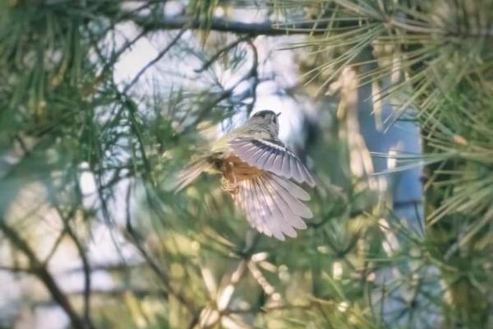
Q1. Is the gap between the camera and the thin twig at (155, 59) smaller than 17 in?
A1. No

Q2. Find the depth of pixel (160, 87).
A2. Approximately 40.2 in

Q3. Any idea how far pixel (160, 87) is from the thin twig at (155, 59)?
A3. Approximately 0.7 in

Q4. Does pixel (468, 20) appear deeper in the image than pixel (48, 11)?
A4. No

